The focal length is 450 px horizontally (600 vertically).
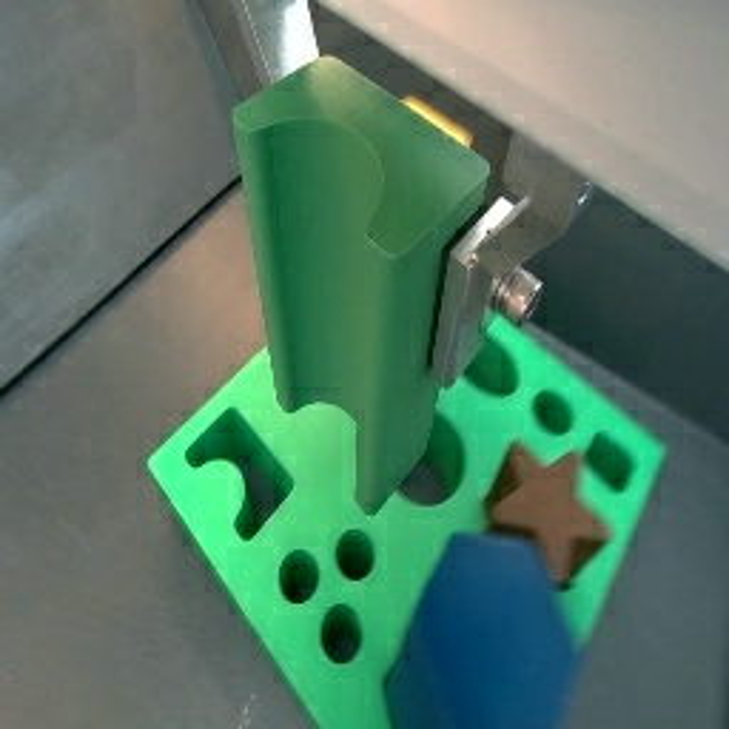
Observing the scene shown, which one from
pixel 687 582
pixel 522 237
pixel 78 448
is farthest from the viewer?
pixel 78 448

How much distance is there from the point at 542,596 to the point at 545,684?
19 millimetres

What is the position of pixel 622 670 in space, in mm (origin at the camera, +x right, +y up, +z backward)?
(161, -139, -265)

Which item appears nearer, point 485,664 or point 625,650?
point 485,664

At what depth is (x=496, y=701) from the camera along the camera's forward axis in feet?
0.404

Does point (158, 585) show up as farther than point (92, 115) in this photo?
No

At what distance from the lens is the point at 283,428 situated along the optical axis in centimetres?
27.9

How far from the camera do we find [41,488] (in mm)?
307

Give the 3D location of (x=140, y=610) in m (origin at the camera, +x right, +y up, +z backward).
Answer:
(-0.133, -0.114, -0.272)

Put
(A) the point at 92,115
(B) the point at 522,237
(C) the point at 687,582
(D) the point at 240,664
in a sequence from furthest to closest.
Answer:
1. (A) the point at 92,115
2. (C) the point at 687,582
3. (D) the point at 240,664
4. (B) the point at 522,237

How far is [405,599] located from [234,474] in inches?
4.38

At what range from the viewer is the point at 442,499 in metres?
0.309

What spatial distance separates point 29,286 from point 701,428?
1.769 ft

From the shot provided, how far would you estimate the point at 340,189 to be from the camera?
127mm

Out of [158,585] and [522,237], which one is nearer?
[522,237]

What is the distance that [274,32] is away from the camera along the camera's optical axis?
0.417ft

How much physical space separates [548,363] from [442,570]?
0.205m

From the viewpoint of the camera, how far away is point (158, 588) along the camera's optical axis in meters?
0.279

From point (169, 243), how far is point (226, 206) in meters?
0.064

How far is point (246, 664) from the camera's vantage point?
0.261m

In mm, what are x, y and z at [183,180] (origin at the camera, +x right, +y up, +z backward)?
(-169, 136, -434)

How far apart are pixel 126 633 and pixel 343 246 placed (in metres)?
0.239

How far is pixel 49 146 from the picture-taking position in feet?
1.212
